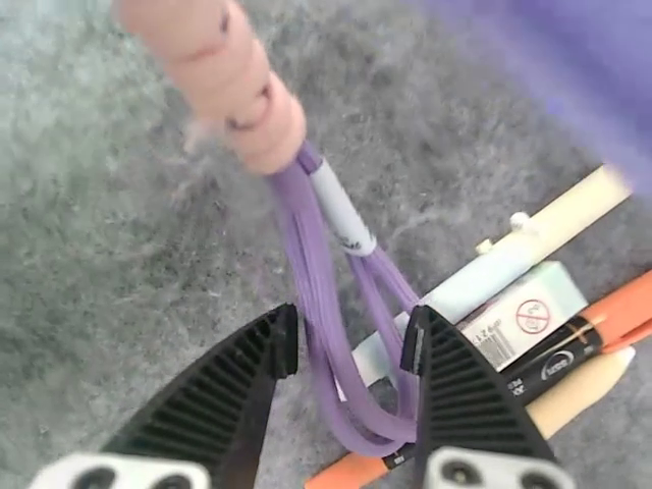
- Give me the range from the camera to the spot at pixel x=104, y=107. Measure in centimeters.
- About 13.9 cm.
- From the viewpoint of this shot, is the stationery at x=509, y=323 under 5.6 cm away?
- No
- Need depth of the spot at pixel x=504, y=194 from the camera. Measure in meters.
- Maybe 0.147 m.
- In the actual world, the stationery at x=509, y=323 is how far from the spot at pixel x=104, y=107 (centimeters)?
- Straight line: 13.6 cm.
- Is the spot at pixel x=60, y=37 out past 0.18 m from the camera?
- No
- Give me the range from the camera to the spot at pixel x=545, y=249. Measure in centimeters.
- Estimated at 14.0 cm.
